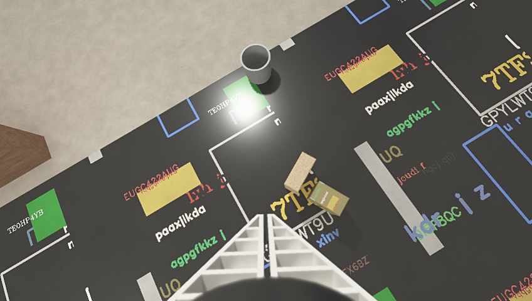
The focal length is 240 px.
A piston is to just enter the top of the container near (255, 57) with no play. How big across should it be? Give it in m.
0.035

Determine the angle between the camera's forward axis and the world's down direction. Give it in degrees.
14

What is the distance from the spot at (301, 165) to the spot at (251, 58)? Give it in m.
0.179

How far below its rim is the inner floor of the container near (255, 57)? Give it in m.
0.037

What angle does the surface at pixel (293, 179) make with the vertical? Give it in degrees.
90

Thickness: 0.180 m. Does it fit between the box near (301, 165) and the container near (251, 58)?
No.

